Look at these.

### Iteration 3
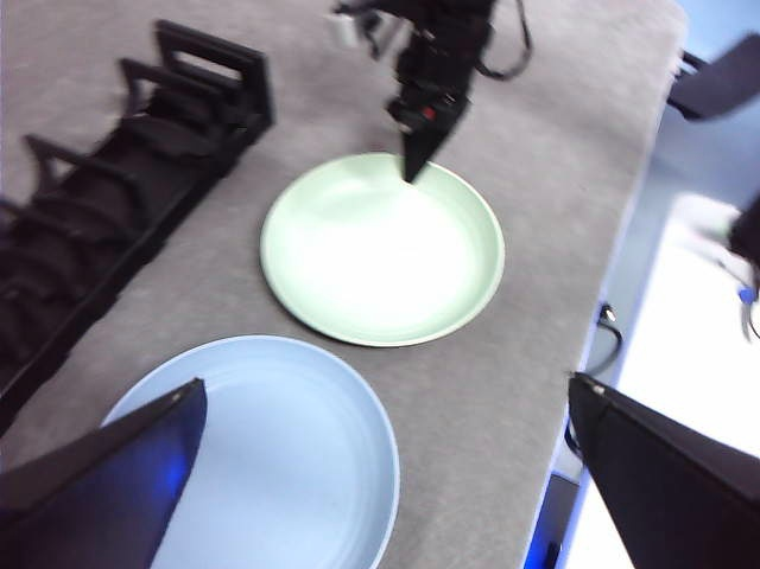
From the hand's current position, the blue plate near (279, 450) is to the left.
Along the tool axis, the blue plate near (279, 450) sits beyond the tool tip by 19.4 cm.
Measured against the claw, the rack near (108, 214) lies left.

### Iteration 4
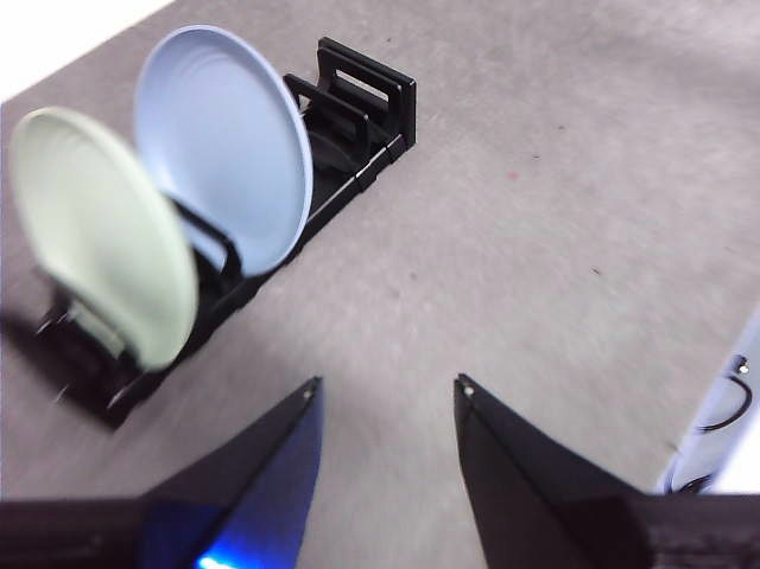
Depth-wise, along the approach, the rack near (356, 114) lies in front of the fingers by 40.3 cm.
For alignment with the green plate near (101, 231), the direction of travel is left.
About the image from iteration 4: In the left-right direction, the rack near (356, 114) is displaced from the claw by 3.0 cm left.
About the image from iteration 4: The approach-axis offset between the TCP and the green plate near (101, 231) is 29.2 cm.
